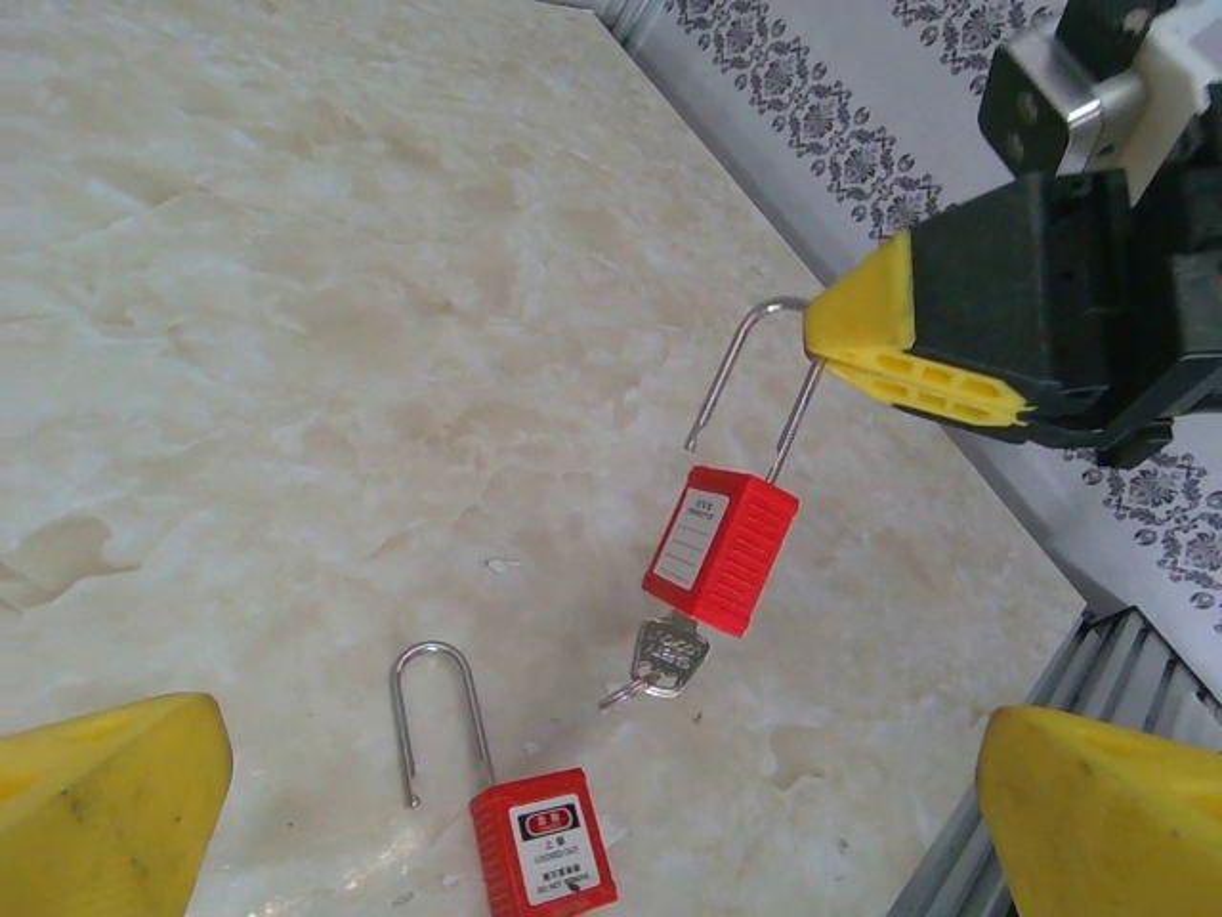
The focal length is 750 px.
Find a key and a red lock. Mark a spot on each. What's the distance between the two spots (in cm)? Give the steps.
Key: at (665, 654), depth ≈ 23.1 cm
Red lock: at (720, 551), depth ≈ 21.8 cm
Offset across the image ≈ 3.6 cm
Depth offset = 23.1 − 21.8 = 1.3 cm
Straight-line distance = √(offset across the image² + depth offset²) = √(3.6² + 1.3²) = 3.8 cm
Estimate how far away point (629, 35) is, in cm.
77.3
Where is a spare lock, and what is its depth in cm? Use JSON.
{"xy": [541, 851], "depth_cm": 24.8}
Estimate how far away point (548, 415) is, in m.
0.396
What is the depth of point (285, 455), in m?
0.307
